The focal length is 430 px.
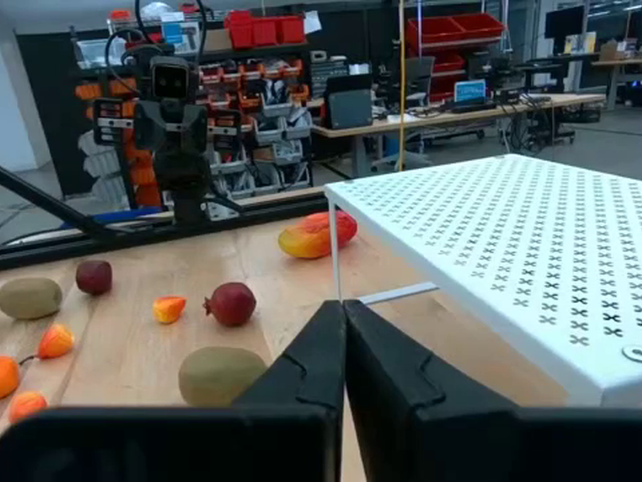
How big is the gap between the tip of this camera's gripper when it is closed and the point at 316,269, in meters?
0.46

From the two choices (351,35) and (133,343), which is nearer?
(133,343)

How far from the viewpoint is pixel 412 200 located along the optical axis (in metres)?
0.36

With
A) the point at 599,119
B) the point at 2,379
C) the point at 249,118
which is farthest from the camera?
the point at 599,119

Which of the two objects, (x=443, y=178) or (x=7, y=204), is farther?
(x=7, y=204)

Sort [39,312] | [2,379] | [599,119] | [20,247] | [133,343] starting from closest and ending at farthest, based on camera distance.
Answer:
[2,379] → [133,343] → [39,312] → [20,247] → [599,119]

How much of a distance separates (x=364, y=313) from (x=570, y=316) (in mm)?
135

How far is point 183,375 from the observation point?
0.33 metres

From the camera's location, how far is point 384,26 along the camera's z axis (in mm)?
4742

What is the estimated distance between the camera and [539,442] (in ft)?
0.11

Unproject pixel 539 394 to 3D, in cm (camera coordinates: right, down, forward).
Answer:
(16.6, 11.7, 33.7)

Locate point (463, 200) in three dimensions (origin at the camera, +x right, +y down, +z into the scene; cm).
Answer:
(11.2, -3.2, 35.0)

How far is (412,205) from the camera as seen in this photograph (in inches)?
13.83

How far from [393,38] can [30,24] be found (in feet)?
12.07

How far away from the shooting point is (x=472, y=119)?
101.71 inches

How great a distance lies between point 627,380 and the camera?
151mm

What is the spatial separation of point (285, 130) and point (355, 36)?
2.95 meters

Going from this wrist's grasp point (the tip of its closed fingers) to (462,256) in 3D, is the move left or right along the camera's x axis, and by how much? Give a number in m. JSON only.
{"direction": "right", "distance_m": 0.076}

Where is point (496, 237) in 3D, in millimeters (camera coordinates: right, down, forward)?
(109, -2, 274)

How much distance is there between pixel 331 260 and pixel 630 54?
585.8 cm

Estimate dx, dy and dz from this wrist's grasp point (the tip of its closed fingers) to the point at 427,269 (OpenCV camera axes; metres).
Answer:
(0.056, -0.003, 0.145)

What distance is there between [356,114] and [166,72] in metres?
1.91

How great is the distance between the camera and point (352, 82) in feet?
7.59

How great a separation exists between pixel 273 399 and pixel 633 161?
434.8 cm

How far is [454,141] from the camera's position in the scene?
16.972 feet

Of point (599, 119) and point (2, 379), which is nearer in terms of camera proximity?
point (2, 379)

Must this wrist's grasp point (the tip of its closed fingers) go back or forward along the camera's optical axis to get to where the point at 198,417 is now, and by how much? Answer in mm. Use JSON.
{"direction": "back", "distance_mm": 74}
